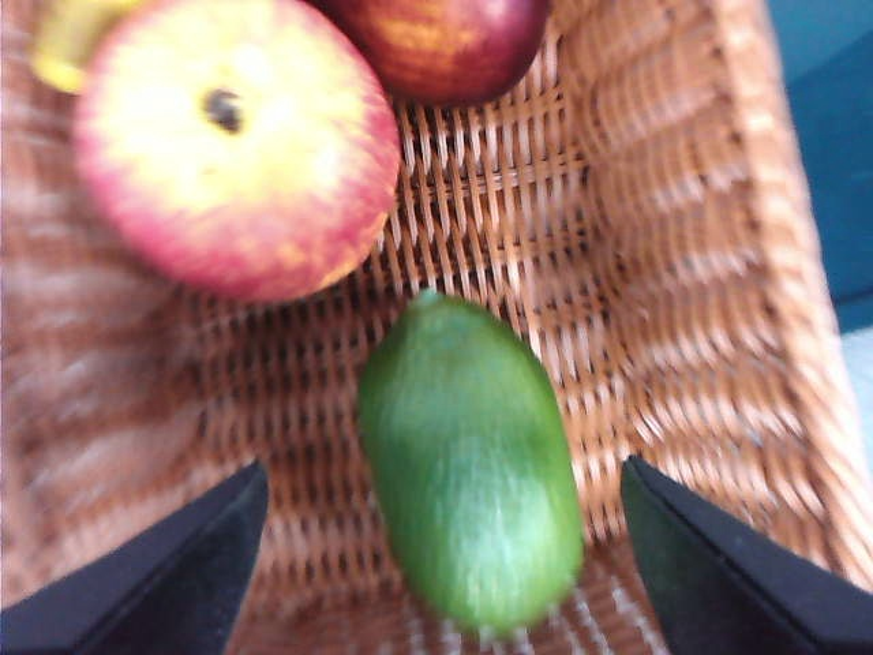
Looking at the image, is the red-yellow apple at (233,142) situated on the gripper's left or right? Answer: left
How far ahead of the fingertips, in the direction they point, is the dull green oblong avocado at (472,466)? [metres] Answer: about 0.013 m
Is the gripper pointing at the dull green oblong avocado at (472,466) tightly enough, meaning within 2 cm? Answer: yep
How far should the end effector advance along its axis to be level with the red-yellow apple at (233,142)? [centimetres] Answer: about 2.4 cm
